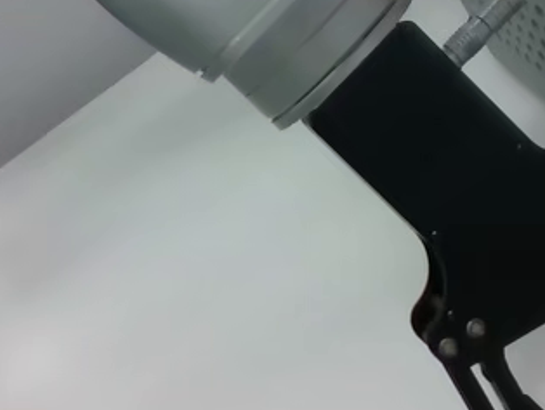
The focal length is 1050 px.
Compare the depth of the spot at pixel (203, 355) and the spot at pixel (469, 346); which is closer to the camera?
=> the spot at pixel (469, 346)
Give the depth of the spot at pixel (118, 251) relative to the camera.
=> 60.5 centimetres
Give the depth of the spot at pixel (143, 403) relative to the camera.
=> 49.0 centimetres
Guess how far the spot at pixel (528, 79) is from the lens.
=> 47.6 centimetres
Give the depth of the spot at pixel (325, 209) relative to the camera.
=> 52.3 centimetres
